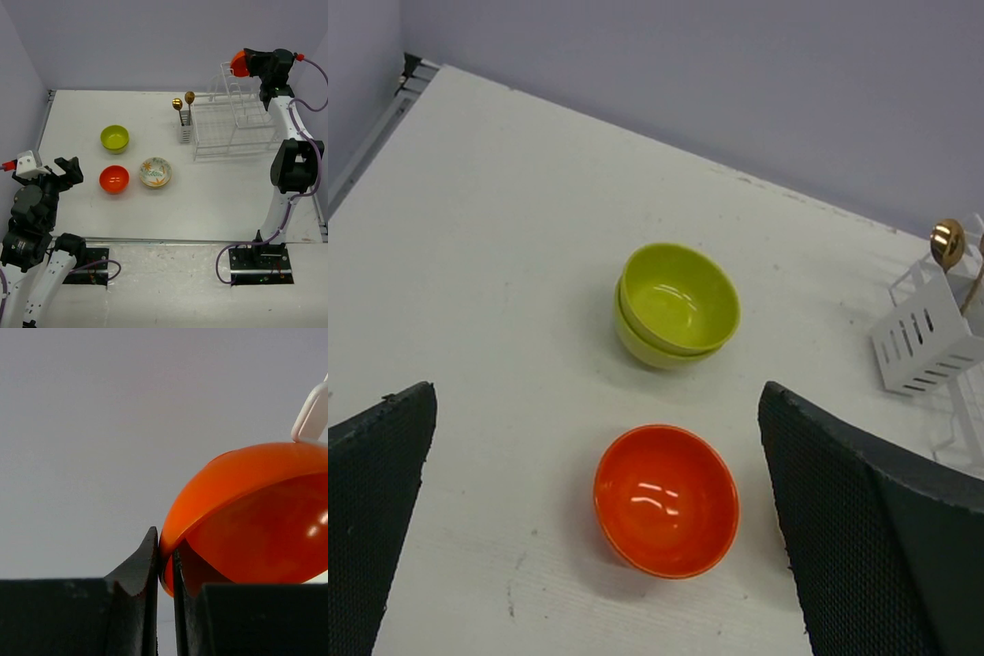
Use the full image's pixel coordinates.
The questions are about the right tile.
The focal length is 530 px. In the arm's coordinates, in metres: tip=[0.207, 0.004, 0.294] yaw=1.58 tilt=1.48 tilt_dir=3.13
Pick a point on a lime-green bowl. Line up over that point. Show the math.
Lime-green bowl: at (678, 302)
Where the gripper would land: (497, 602)
Gap right in the image ≈ 0.137 m
Gap up in the image ≈ 0.265 m
Image right, in the arm's axes = (cos(yaw), sin(yaw)) = (cos(1.58), sin(1.58)) = (-0.009, 1.000)
Image up, in the arm's axes = (-sin(yaw), cos(yaw)) = (-1.000, -0.009)
Move = gap right × image right + gap up × image up = 0.137 × (-0.009, 1.000) + 0.265 × (-1.000, -0.009) = (-0.266, 0.135) m
New position = tip + move = (0.207, 0.004) + (-0.266, 0.135) = (-0.059, 0.139) m
Distance to move = √((-0.266)² + 0.135²) = 0.298 m
Lined up before the move (within 0.02 m)? 0.298 ≥ 0.02, so no
